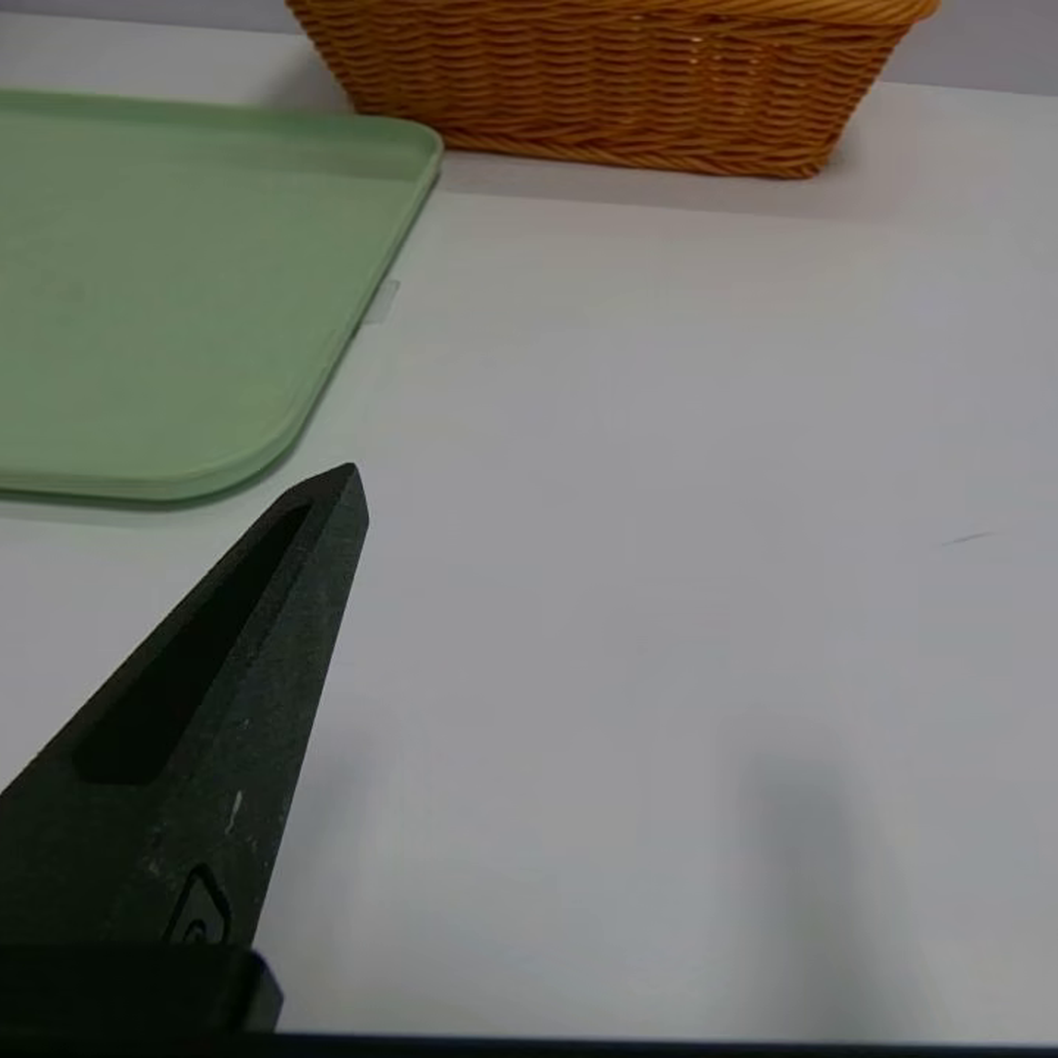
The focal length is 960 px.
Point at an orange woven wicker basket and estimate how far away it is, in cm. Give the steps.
Position in the image: (711, 85)
Opposite edges: (346, 88), (866, 88)
Apparent size = 866 - 346 = 520 px
True size ≈ 23.4 cm
Depth = focal length · true size / apparent size = 960 · 23.4 / 520 = 43.2 cm
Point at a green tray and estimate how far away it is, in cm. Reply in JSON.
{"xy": [38, 284], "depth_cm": 33.5}
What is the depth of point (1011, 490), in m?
0.29
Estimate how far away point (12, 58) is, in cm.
50.9
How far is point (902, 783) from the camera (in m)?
0.21
